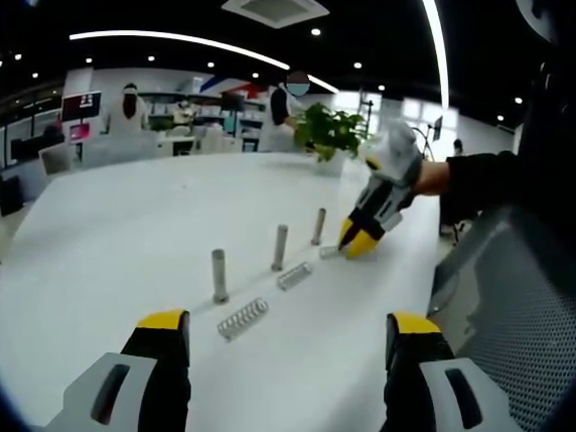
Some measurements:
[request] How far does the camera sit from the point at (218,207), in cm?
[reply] 42.3 cm.
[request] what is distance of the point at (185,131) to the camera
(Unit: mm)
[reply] 2719 mm.
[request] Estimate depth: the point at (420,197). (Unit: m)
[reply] 0.839 m.
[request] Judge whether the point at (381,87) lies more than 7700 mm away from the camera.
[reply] No.
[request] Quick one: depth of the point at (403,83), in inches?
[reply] 131.4 in.
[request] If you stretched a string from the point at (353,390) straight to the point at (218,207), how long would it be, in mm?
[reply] 392 mm.
